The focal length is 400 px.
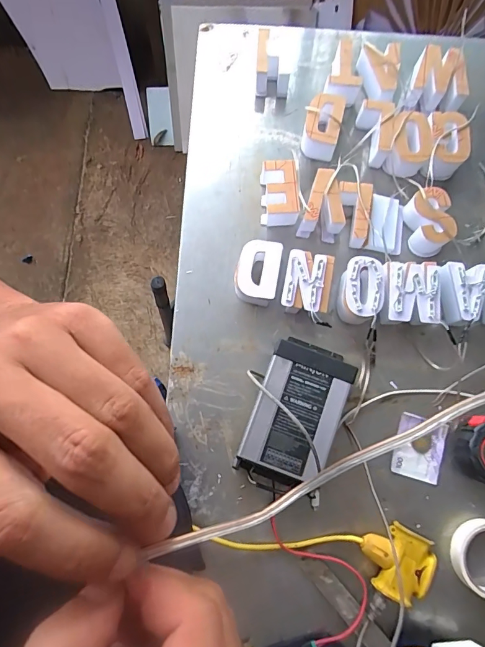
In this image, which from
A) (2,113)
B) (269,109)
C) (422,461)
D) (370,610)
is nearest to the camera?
(370,610)

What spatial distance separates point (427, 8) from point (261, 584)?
1667 millimetres

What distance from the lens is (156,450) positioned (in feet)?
0.472

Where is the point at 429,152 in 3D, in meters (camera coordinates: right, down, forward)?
(0.279, -0.255, 0.605)

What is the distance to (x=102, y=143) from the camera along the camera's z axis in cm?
153.6

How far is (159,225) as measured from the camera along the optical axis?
4.724 ft

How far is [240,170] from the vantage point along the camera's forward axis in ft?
2.150

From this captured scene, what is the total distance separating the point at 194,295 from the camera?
23.70 inches

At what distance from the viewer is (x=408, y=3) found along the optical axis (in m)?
1.251

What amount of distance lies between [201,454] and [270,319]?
0.211 metres

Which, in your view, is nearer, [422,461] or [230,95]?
[422,461]

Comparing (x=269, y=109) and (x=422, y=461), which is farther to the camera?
(x=269, y=109)

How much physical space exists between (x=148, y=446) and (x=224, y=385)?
17.14 inches

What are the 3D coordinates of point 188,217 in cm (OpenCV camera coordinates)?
(-8.3, -16.4, 62.9)

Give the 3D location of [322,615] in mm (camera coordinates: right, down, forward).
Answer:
(101, 371, 514)

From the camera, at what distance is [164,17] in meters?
1.268

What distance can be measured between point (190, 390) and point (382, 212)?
0.387 meters

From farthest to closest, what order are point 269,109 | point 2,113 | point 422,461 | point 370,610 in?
1. point 2,113
2. point 269,109
3. point 422,461
4. point 370,610

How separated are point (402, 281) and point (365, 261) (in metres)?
0.058

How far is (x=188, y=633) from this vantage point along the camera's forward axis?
0.427 ft

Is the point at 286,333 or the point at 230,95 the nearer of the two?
the point at 286,333

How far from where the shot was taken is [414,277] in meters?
0.562

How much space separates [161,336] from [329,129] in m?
0.900
